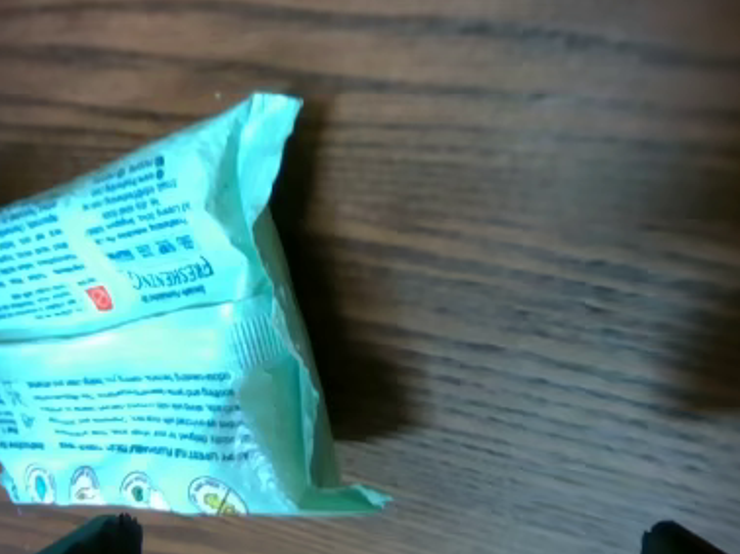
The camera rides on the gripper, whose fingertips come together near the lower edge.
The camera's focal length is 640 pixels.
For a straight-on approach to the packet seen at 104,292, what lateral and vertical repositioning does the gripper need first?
left: 5.3 cm, up: 2.7 cm
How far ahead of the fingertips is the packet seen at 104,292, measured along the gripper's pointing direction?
about 3.7 cm
